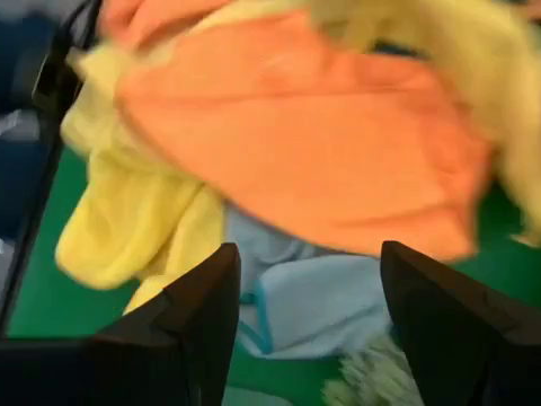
Along the camera's viewing axis, the spot at pixel (x=83, y=307) is 0.34 m out.
The camera's distance to the spot at pixel (x=516, y=271) comes out to 0.29 m.
The range from the camera to the spot at pixel (x=148, y=168) is 0.28 m.
